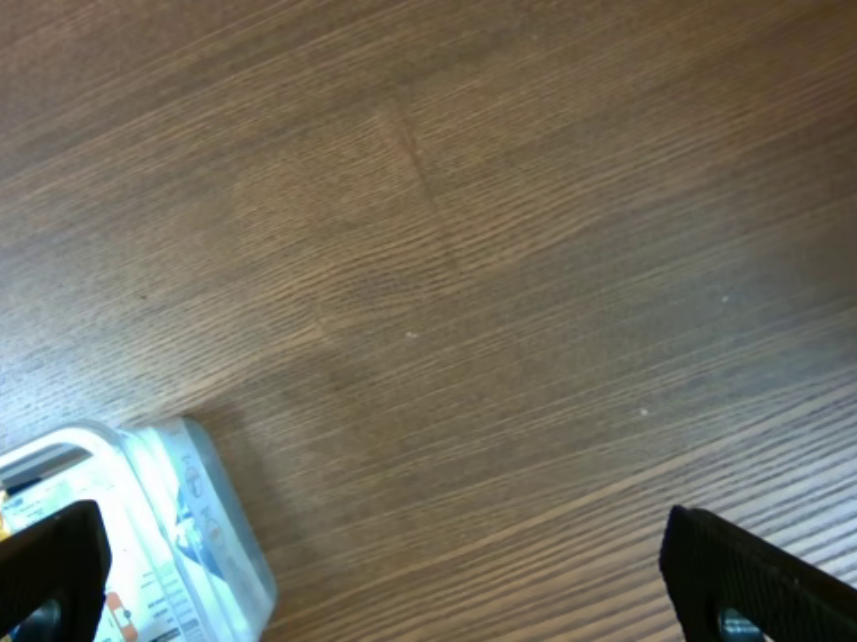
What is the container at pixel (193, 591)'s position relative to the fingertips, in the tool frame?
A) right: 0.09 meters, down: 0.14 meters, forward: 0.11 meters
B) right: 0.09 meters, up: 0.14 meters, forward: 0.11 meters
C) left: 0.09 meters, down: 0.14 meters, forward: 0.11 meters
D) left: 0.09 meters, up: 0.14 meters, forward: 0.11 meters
C)
